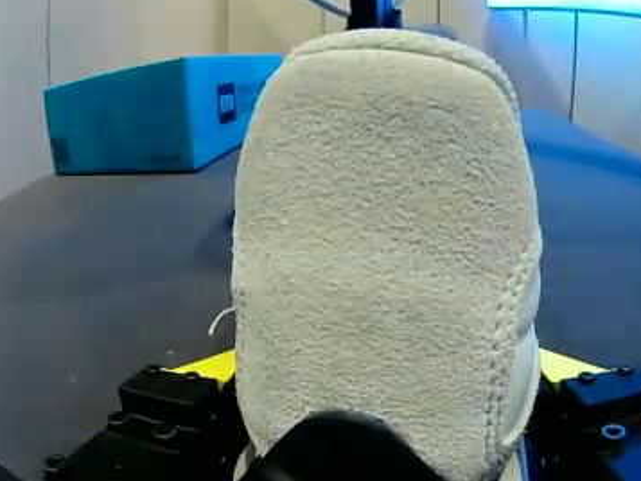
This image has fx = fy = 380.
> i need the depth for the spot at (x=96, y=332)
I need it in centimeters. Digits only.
18.3
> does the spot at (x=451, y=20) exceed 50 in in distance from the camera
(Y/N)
Y
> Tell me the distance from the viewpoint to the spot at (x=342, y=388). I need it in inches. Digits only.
2.8
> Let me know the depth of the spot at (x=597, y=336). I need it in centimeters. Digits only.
14.7
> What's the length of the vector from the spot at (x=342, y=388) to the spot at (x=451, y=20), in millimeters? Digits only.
2310
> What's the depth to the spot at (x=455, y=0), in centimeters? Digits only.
176.9
